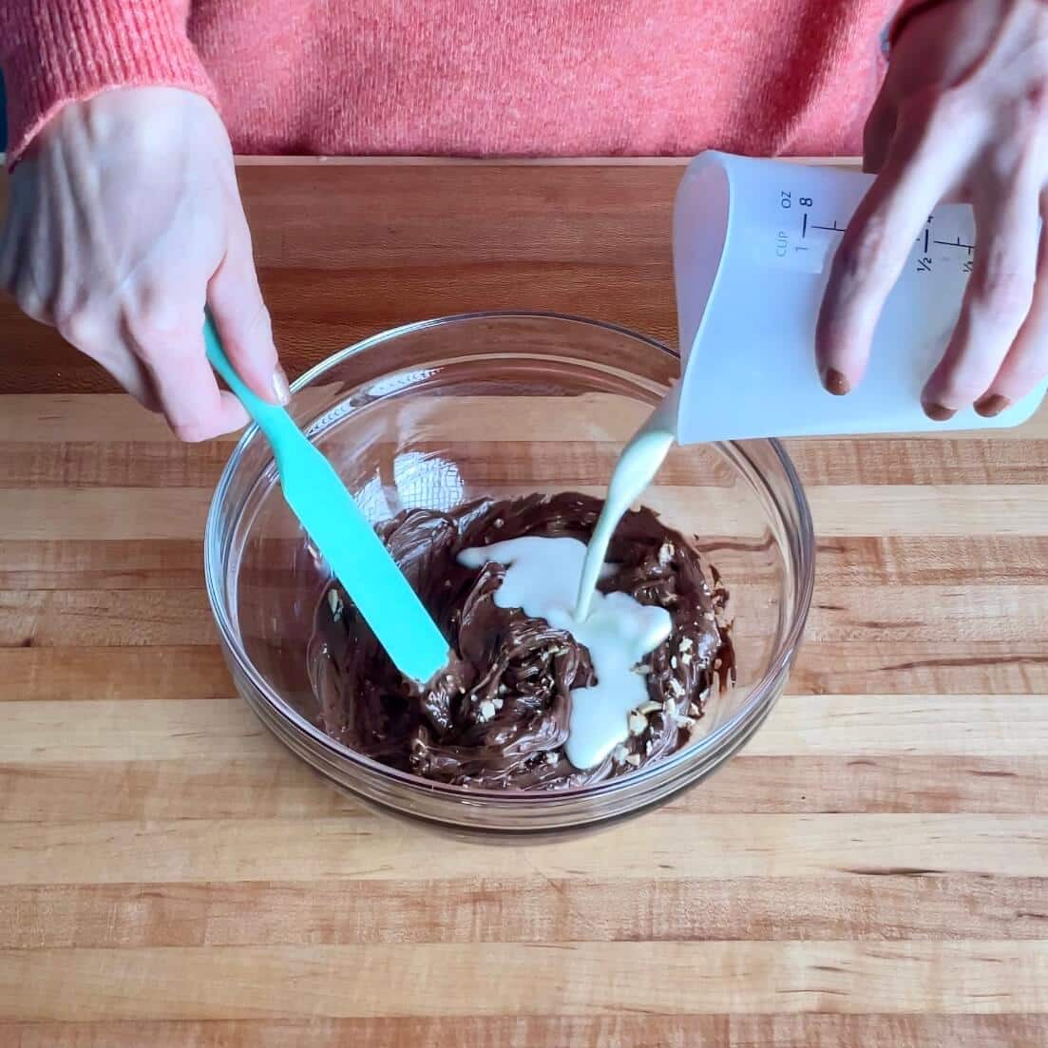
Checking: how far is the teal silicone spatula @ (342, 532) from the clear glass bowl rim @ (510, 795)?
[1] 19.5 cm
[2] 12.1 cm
[2] 12.1 cm
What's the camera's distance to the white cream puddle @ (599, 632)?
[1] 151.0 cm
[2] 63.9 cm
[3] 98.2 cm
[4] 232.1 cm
[2] 63.9 cm
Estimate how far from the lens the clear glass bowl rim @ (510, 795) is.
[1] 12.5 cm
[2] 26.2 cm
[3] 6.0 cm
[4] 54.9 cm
[4] 54.9 cm
